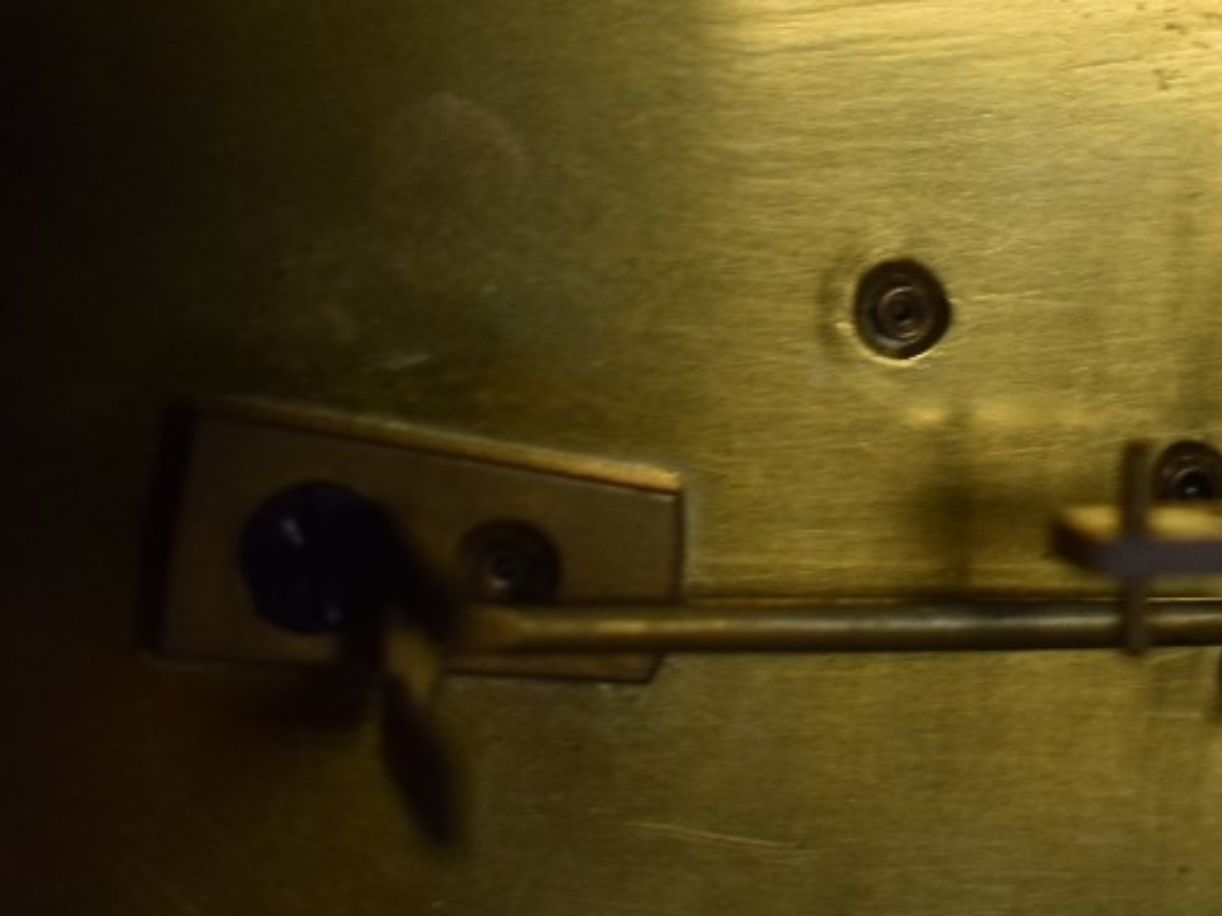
> Please, the length of the brass bracket plate located at (426, 528)? Report lengths in centimeters.
1.9
> For a 2 cm opening, is the brass bracket plate located at (426, 528) narrow enough?
Yes
> Say the depth of the brass bracket plate located at (426, 528). Report lengths in centimeters.
16.0
